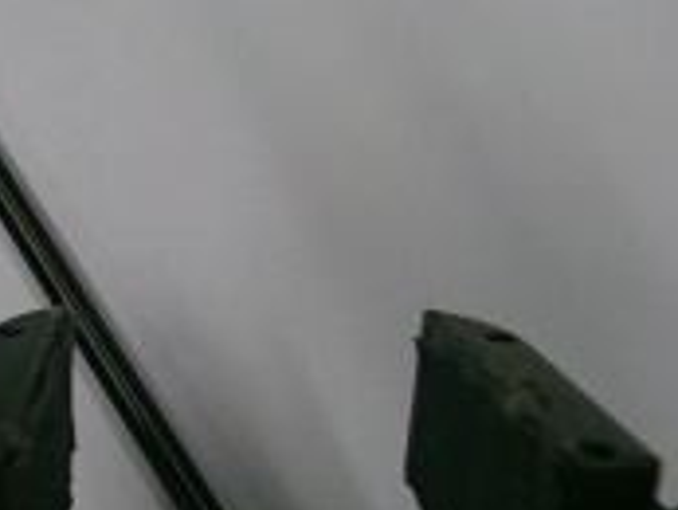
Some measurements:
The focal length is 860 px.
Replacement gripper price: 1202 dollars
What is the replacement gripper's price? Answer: 1202 dollars
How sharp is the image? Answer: Soft and somewhat blurry
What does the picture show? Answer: Two dark gripper fingers are in front of a plain light gray surface, with a black strip running diagonally on the left.
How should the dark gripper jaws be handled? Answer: Keep your fingers out of the gap between them while they are moving.
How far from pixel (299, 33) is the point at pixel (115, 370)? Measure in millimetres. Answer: 68
